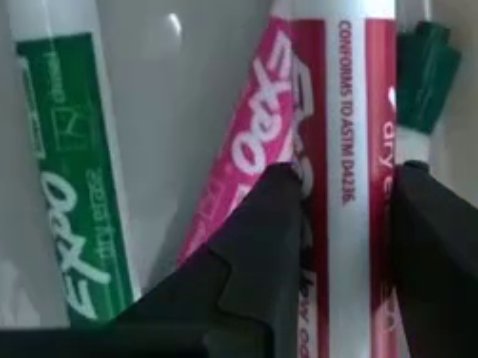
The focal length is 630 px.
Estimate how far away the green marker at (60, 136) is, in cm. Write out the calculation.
True span ≈ 1.7 cm
Endpoints: (32, 141), (112, 128)
Span in the image = √((112 − 32)² + (141 − 128)²) = 81 px
Depth = focal length × true span ÷ span in the image = 630 × 1.7 ÷ 81 = 13.2 cm
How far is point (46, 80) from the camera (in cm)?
13.4
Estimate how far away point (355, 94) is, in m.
0.090
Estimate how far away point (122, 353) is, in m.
0.036
